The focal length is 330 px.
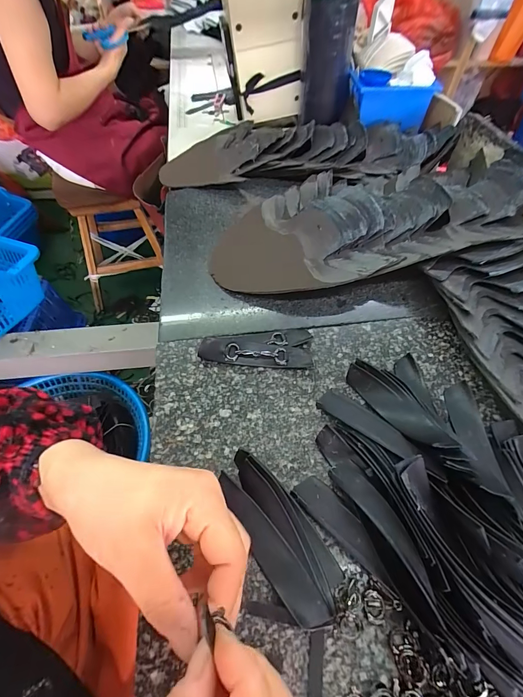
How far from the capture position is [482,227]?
469mm

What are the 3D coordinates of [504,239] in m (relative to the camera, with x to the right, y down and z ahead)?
(0.306, -0.137, 0.417)

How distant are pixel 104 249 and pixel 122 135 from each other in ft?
1.88

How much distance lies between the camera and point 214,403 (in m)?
0.33

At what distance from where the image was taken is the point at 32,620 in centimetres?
28.3

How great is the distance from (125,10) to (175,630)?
59.85 inches

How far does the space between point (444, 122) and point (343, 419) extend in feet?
2.19

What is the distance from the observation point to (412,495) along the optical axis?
234 millimetres

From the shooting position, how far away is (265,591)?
24.3 centimetres

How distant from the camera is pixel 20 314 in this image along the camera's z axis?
1.06 meters

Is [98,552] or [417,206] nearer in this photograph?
[98,552]

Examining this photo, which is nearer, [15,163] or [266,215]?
[266,215]

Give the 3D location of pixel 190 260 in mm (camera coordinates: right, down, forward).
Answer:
(-100, -124, 469)

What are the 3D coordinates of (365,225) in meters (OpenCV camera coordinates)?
(0.140, -0.166, 0.447)

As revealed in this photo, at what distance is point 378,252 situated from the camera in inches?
17.33

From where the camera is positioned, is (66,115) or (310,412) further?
(66,115)

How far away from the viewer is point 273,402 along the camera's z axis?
33.2 cm

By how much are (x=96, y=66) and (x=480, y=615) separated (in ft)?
4.62

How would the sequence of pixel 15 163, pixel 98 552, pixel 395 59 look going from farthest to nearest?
1. pixel 15 163
2. pixel 395 59
3. pixel 98 552

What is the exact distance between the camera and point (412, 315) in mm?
403

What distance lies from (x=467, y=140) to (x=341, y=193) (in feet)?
0.96

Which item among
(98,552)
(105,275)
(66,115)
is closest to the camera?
(98,552)

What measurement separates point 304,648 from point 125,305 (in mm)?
1358
